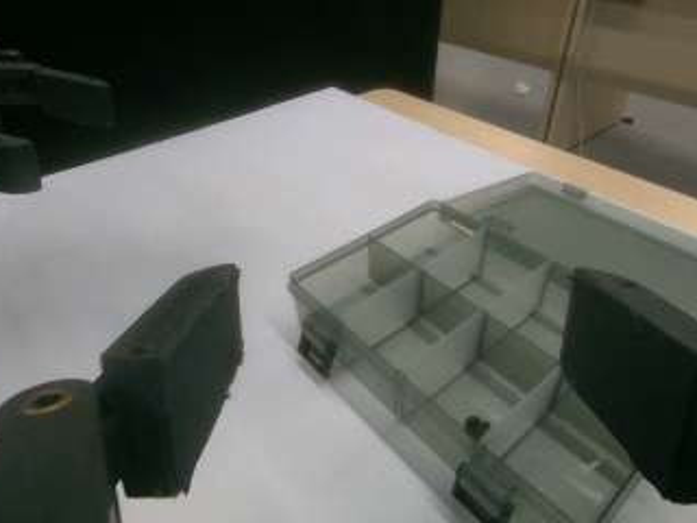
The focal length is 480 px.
Farther one, the point at (x=338, y=79) or the point at (x=14, y=27)?
The point at (x=338, y=79), I'd say.

Farther one, the point at (x=530, y=327) or the point at (x=349, y=473)?
The point at (x=530, y=327), I'd say.

Farther one, the point at (x=201, y=286) or the point at (x=591, y=482)?
The point at (x=591, y=482), I'd say.

From where this photo was taken, how far away is the point at (x=142, y=445)? Round it.
The camera is 7 cm from the point at (x=142, y=445).

Let me check the distance from the point at (x=142, y=445) to the point at (x=338, y=79). Round it.
roughly 115 cm

If you measured straight from the point at (x=14, y=27) to the point at (x=530, y=327) with a ruler, what would you get? Round it.
Around 76 cm.

